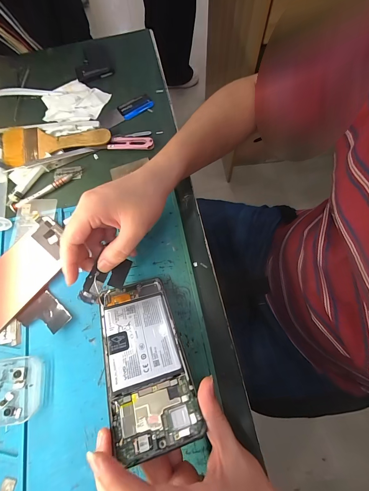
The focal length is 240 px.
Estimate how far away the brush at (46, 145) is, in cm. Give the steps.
Edge pixels: (2, 141), (109, 141)
Physical size across the view: about 16.7 cm
Size in the image = 109 - 2 = 107 px
Distance from the camera = focal length * physical size / size in the image = 240 * 16.7 / 107 = 37.5 cm
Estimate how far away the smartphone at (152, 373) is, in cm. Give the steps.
Edge pixels: (113, 289), (161, 454)
Physical size across the view: about 17.1 cm
Size in the image = sqrt((161 - 113)^2 + (454 - 289)^2) = 172 px
Distance from the camera = focal length * physical size / size in the image = 240 * 17.1 / 172 = 23.9 cm
